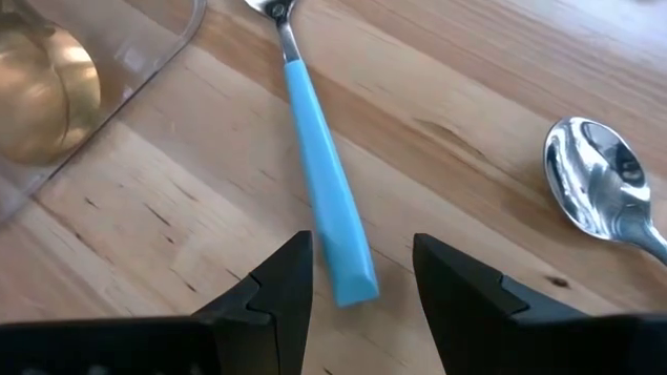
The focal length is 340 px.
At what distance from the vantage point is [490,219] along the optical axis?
0.112m

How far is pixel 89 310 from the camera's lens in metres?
0.127

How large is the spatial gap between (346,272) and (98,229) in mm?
99

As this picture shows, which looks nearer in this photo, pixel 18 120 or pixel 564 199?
pixel 564 199

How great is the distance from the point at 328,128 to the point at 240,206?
0.143ft

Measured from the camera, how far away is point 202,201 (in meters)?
0.129

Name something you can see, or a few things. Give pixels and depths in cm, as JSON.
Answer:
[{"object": "silver spoon bowl", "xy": [593, 192], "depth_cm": 10.5}]

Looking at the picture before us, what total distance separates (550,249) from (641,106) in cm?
5.8

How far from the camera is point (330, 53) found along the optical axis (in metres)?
0.132

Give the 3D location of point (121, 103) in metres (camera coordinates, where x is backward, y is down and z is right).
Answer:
(-0.141, -0.035, -0.088)

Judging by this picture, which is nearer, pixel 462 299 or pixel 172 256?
pixel 462 299

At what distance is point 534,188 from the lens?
0.369ft

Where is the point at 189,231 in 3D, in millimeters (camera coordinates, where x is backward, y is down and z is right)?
(-127, 16, -54)

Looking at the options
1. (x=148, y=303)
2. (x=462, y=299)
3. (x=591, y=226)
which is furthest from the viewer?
(x=148, y=303)

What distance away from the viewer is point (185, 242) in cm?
12.7

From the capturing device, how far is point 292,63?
130mm

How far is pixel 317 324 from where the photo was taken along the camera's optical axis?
0.377 feet
